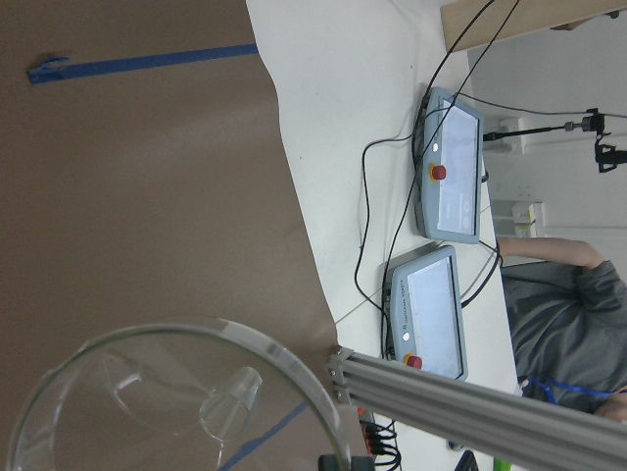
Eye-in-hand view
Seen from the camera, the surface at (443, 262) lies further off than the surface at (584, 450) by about 53 centimeters.
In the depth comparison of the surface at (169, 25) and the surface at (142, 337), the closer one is the surface at (142, 337).
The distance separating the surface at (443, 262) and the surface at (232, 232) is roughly 56 centimeters.
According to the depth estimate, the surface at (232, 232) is 46 centimeters from the camera.
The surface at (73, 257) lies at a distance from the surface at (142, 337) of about 20 centimeters.
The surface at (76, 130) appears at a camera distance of 35 centimeters.
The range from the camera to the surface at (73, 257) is 35 centimeters.
